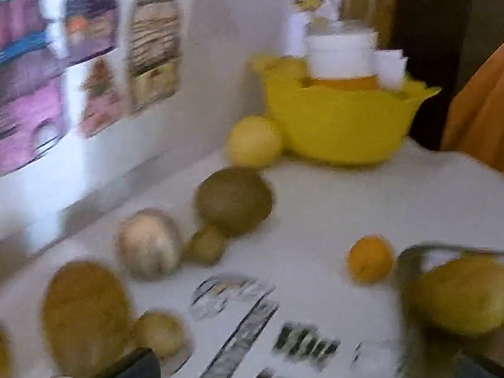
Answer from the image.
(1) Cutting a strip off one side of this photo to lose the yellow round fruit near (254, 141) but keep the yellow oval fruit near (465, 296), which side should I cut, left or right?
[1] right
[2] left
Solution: [2] left
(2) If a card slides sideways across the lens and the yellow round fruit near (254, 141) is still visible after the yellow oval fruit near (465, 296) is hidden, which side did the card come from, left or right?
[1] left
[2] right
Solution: [2] right
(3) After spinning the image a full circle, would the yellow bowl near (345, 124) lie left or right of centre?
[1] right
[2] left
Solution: [1] right
